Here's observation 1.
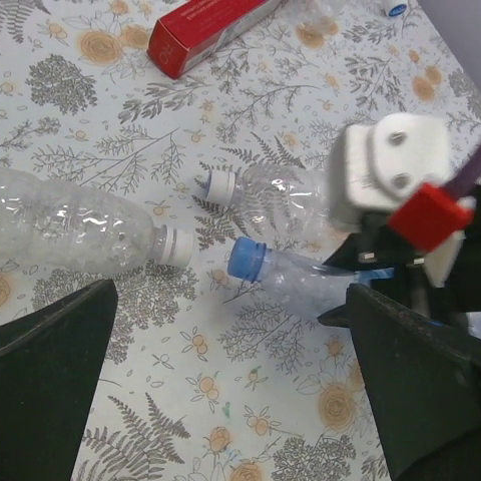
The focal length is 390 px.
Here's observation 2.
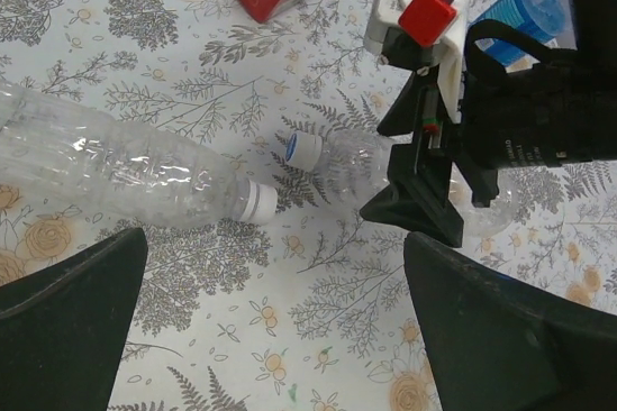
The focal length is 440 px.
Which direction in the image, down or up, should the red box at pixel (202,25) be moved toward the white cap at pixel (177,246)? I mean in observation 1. down
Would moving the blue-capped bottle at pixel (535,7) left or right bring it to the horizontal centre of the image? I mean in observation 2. left
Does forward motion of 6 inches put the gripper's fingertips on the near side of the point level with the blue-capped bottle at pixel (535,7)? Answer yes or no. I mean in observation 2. yes
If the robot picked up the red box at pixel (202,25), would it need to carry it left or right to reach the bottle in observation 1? left
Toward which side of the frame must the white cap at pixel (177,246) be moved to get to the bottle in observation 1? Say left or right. left
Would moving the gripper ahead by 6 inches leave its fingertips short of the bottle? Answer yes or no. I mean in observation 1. no
